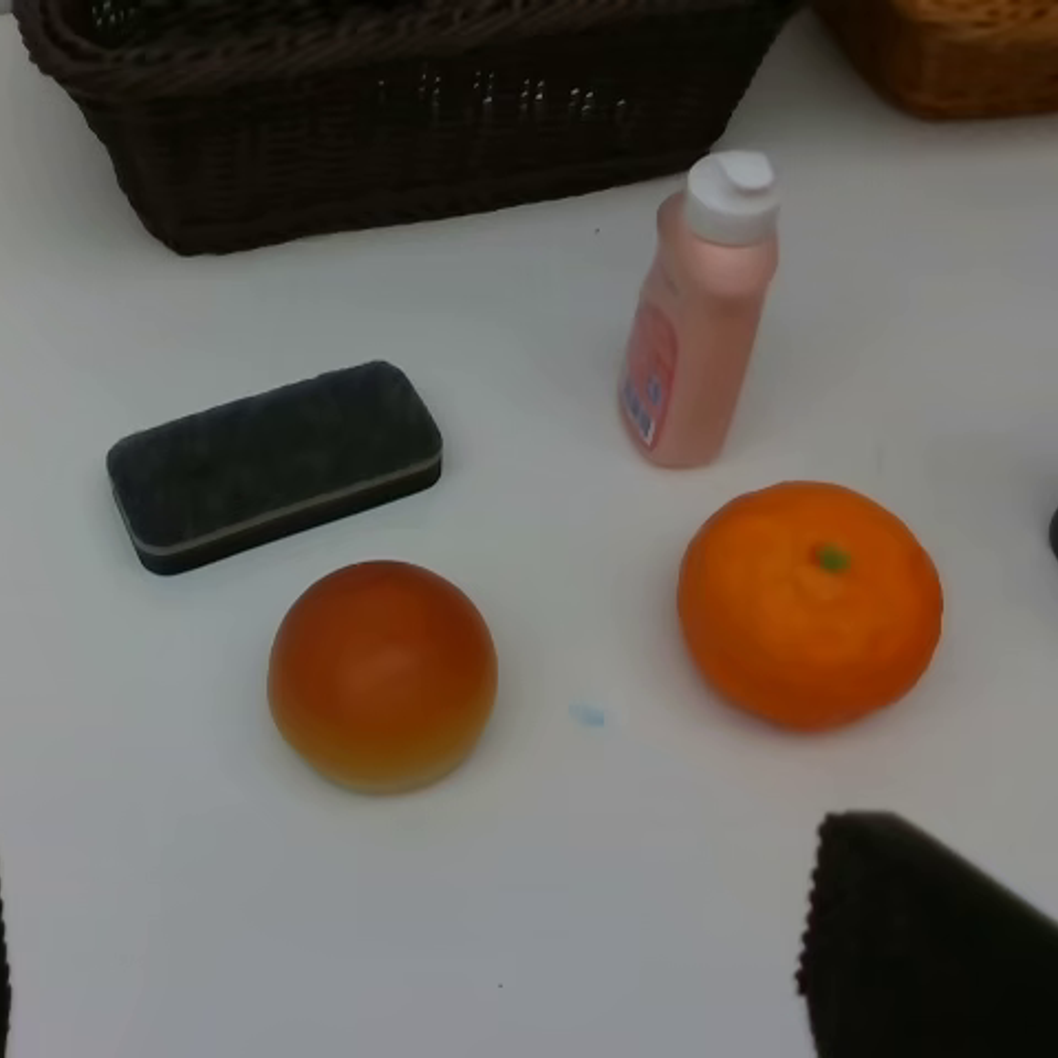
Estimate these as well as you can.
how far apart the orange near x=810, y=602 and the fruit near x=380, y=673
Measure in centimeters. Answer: 11.4 cm
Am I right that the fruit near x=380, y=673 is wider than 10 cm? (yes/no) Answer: no
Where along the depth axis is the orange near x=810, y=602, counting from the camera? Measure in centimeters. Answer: 35.1 cm
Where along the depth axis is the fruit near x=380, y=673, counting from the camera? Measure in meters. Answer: 0.338 m
